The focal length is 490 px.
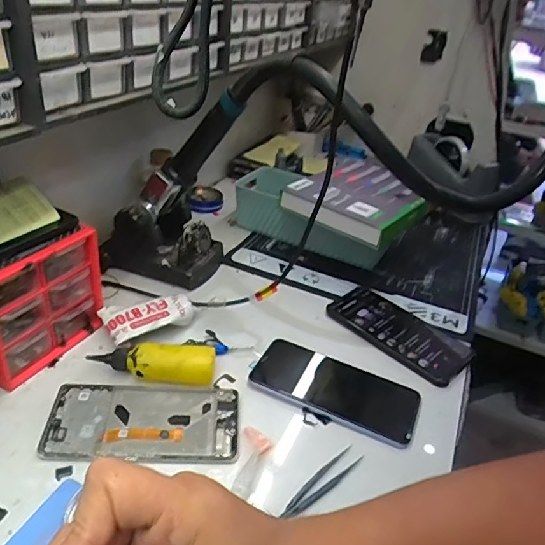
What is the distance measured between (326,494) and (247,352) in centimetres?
17.9

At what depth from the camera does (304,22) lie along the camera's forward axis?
0.838 m

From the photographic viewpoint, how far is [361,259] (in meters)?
0.707

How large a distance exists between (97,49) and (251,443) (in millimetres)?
355

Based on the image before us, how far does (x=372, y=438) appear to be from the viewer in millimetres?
452

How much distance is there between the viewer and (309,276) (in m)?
0.677

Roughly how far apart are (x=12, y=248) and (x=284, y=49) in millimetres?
599

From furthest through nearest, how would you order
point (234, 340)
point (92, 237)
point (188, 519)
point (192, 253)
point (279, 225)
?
point (279, 225) → point (192, 253) → point (234, 340) → point (92, 237) → point (188, 519)

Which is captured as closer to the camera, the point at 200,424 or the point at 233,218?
the point at 200,424

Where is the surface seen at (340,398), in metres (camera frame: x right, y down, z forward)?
(0.070, 0.129, 0.504)

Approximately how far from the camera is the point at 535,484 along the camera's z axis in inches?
12.64

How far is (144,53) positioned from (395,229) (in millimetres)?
417

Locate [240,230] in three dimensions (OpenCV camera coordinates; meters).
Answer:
(-0.052, -0.067, 0.790)

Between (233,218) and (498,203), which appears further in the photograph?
(233,218)

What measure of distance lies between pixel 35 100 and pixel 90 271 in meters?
0.197

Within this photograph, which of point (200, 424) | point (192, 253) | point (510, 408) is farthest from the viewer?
point (510, 408)

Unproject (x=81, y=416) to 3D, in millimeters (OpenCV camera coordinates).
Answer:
(-168, 127, 433)

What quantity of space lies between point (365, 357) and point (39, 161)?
1.362ft

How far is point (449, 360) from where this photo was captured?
1.775 ft

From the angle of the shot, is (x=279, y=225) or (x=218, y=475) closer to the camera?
(x=218, y=475)

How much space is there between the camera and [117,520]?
0.198m

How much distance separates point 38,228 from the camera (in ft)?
1.499

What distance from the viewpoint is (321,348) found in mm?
541
